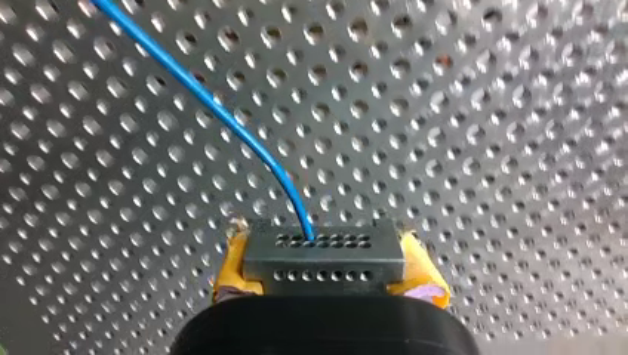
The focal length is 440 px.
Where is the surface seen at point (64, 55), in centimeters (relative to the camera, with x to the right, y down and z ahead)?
(-12.2, -6.5, 21.6)

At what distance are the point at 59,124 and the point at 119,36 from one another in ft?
0.211

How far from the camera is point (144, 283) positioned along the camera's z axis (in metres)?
0.302

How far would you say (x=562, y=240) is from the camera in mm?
279

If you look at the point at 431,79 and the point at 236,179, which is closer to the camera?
the point at 431,79

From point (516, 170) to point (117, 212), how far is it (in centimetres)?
23.2

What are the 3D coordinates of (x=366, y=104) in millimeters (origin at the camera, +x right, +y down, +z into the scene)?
(26, -44, 228)

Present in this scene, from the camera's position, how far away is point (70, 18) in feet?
0.675

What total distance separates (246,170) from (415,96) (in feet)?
0.326

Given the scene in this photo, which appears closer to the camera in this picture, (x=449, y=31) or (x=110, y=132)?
(x=449, y=31)

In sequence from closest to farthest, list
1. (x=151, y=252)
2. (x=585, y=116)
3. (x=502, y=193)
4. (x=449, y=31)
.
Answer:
(x=449, y=31) < (x=585, y=116) < (x=502, y=193) < (x=151, y=252)

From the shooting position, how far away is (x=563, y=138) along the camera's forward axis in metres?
0.236

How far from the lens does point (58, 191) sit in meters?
0.261

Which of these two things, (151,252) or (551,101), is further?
(151,252)

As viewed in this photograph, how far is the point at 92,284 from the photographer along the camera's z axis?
11.97 inches

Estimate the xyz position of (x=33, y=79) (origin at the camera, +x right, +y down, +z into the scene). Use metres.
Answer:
(-0.140, -0.055, 0.222)

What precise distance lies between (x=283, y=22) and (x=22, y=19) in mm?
121

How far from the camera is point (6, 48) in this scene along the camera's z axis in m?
0.213

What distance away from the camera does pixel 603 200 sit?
259mm

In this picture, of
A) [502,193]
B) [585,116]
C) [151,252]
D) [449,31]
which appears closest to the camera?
[449,31]

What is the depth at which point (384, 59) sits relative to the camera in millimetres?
214

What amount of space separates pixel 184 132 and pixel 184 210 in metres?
0.053

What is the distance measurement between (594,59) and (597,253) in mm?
131
